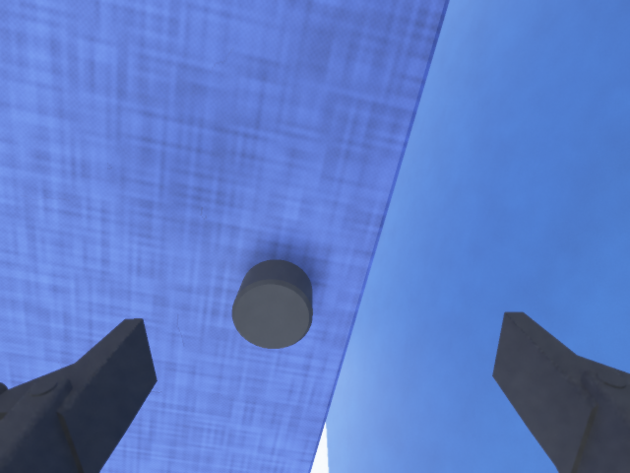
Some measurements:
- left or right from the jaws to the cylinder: left
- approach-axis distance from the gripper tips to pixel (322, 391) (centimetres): 5.0
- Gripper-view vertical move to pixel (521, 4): up
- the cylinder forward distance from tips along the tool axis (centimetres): 2.8
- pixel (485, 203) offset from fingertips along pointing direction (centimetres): 25.2
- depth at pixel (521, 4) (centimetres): 34.7
